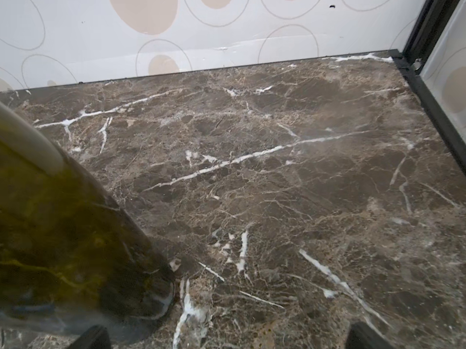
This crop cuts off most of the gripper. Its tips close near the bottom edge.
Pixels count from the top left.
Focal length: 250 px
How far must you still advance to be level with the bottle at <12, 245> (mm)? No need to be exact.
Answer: 6 mm
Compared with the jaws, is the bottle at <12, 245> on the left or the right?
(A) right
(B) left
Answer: B
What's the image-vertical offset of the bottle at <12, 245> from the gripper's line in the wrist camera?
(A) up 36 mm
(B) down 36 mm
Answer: A
